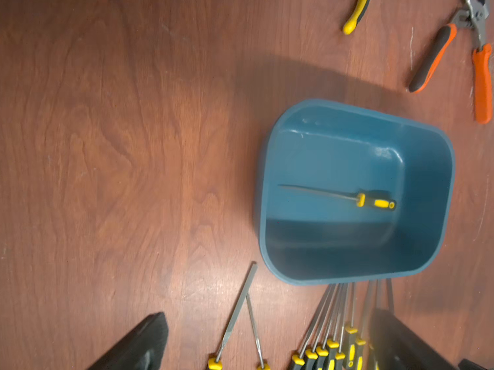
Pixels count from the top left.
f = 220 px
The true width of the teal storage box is 16.5 cm.
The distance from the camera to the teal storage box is 28.1 cm.
